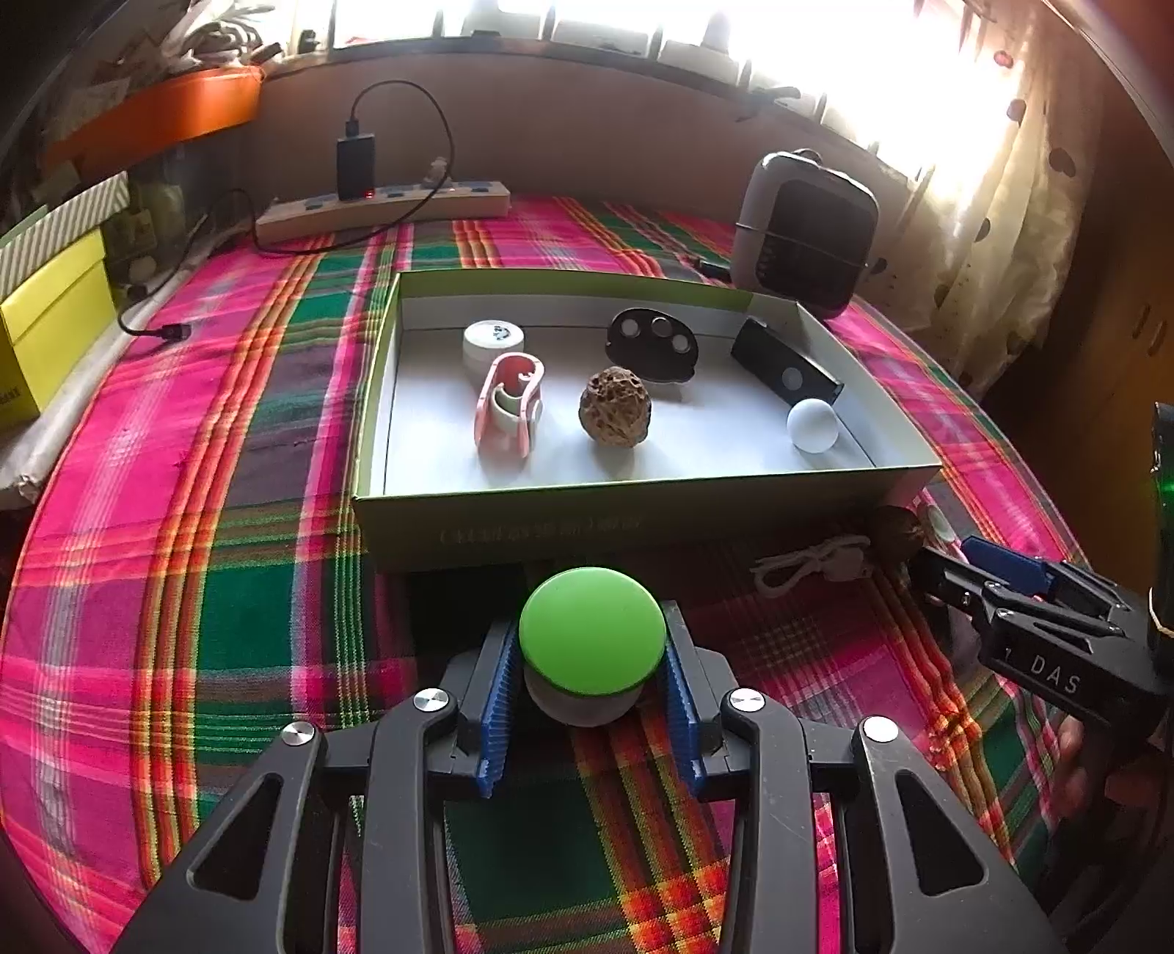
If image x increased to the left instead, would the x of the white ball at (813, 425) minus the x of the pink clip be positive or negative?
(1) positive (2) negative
2
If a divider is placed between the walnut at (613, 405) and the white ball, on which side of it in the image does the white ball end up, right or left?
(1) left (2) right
2
